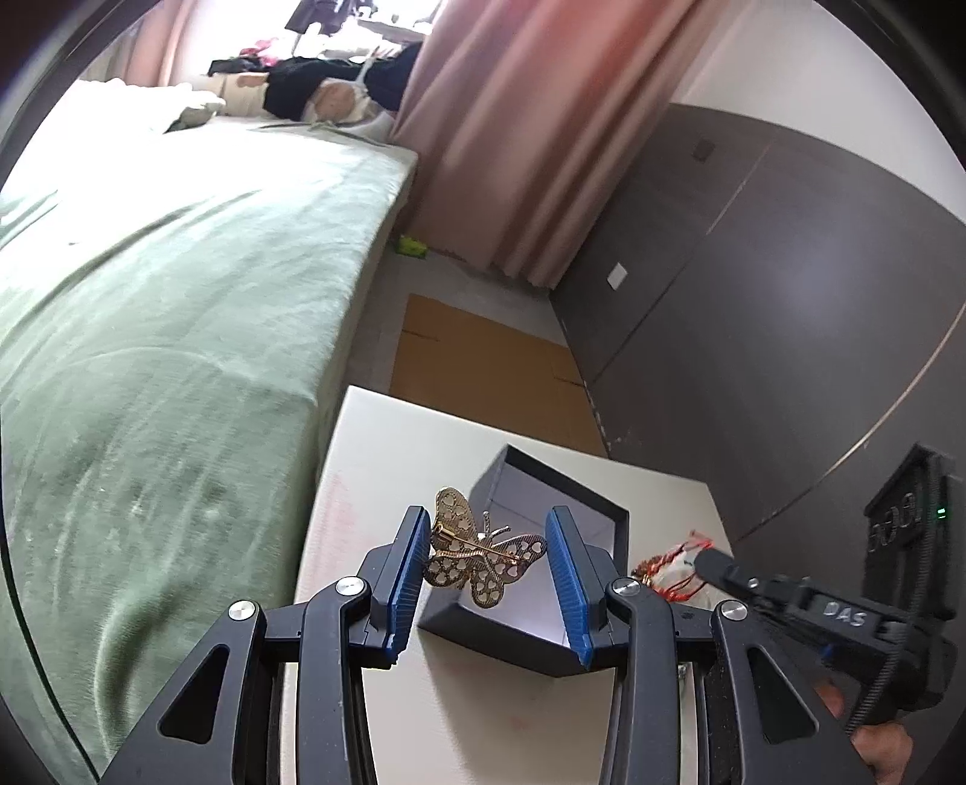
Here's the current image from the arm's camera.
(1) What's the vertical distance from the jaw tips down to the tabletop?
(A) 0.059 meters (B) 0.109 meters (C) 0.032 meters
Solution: B
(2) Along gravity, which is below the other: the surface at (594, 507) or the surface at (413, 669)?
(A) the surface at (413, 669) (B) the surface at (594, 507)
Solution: A
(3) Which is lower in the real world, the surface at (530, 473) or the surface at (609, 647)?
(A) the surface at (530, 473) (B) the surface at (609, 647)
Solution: A
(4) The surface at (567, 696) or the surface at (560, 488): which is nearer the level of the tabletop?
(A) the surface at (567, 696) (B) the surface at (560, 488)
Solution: A
